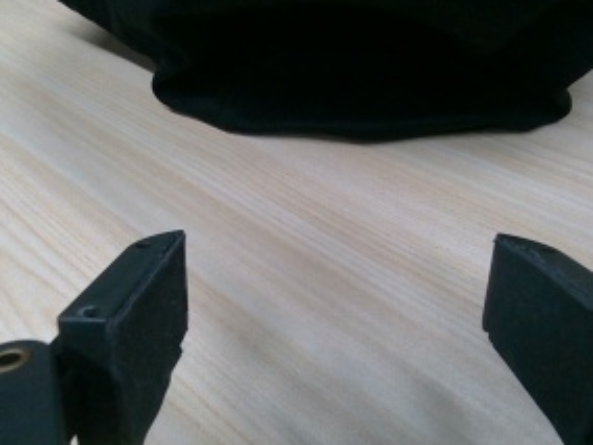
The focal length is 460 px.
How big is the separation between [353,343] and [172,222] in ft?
0.25

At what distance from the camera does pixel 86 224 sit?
16.4 cm

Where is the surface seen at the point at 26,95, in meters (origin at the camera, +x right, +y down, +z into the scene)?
(-0.133, -0.063, 0.221)

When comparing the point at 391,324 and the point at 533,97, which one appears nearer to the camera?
the point at 391,324

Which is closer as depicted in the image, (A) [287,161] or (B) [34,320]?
(B) [34,320]

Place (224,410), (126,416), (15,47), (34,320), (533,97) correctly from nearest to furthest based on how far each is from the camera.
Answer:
(126,416)
(224,410)
(34,320)
(533,97)
(15,47)

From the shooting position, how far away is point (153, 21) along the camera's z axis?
16.6 cm

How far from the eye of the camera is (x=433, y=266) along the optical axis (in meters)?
0.14

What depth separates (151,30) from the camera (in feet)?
0.56

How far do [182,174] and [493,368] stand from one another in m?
0.13

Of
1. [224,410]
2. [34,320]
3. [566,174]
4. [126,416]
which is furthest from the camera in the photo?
[566,174]

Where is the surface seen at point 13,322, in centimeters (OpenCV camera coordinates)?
(-8.9, 3.2, 14.1)

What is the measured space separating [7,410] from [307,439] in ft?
0.26

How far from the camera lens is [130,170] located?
181 millimetres

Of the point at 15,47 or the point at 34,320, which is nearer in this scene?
the point at 34,320

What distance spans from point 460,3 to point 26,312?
0.17 meters

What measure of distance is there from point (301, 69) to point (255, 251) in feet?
0.32

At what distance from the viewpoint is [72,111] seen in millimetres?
209

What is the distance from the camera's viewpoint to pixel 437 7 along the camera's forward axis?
0.476 ft

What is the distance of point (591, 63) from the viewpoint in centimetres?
16.3

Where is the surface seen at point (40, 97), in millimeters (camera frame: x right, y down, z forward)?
(-125, -61, 219)

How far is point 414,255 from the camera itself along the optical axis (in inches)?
5.74

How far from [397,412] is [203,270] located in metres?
0.07
